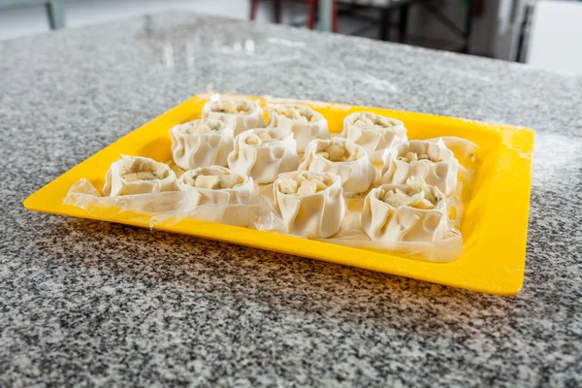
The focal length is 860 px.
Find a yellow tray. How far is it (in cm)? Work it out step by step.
Pixel: (478, 226)
Opposite edges: (32, 195), (525, 214)
Size in the image = √((525 - 32)² + (214 - 195)²) = 493 px
Physical size ≈ 30.6 cm
Depth = focal length × physical size / size in the image = 860 × 30.6 / 493 = 53.4 cm
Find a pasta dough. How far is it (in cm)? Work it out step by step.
Pixel: (404, 212)
Opposite edges: (362, 213), (445, 211)
Size in the image = √((445 - 362)² + (213 - 211)²) = 83 px
Physical size ≈ 5.0 cm
Depth = focal length × physical size / size in the image = 860 × 5.0 / 83 = 51.8 cm
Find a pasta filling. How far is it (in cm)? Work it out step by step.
Pixel: (213, 180)
Opposite edges: (183, 179), (243, 180)
Size in the image = √((243 - 183)² + (180 - 179)²) = 60 px
Physical size ≈ 3.8 cm
Depth = focal length × physical size / size in the image = 860 × 3.8 / 60 = 54.5 cm
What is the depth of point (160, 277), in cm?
49.0
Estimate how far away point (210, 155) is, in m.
0.618
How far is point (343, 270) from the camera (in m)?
0.492
